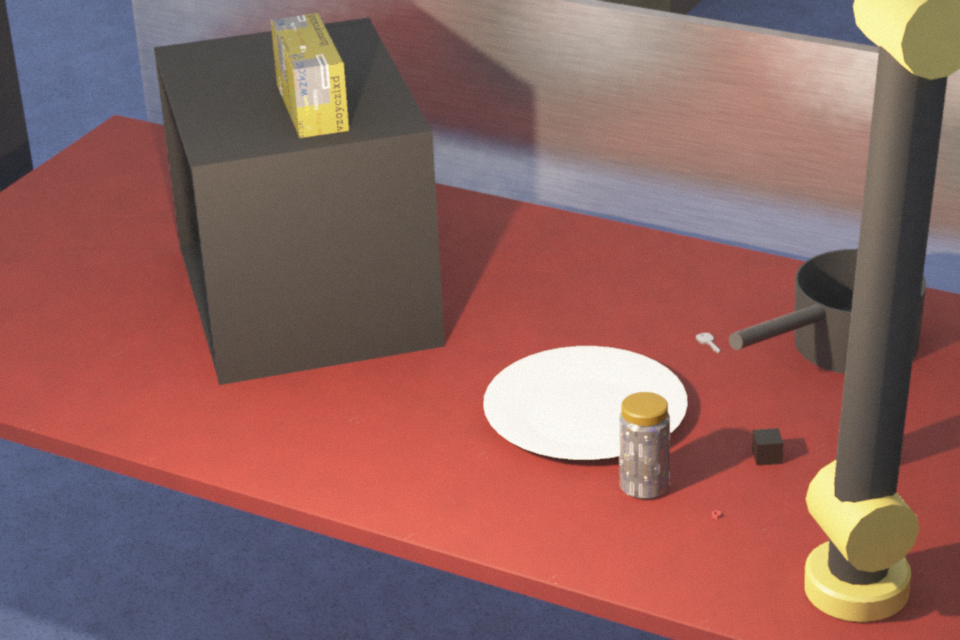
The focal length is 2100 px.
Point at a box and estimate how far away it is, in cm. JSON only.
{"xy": [309, 75], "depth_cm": 263.5}
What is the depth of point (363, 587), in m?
3.395
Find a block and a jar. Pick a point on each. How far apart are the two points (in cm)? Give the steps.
Block: pixel (767, 446), depth ≈ 256.9 cm
Jar: pixel (644, 445), depth ≈ 248.6 cm
Offset across the image ≈ 15.7 cm
Depth offset = 256.9 − 248.6 = 8.3 cm
Total distance = √(offset across the image² + depth offset²) = √(15.7² + 8.3²) = 17.8 cm
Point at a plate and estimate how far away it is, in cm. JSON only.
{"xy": [575, 399], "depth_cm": 271.7}
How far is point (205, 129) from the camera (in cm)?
270.8
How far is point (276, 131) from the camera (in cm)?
269.5
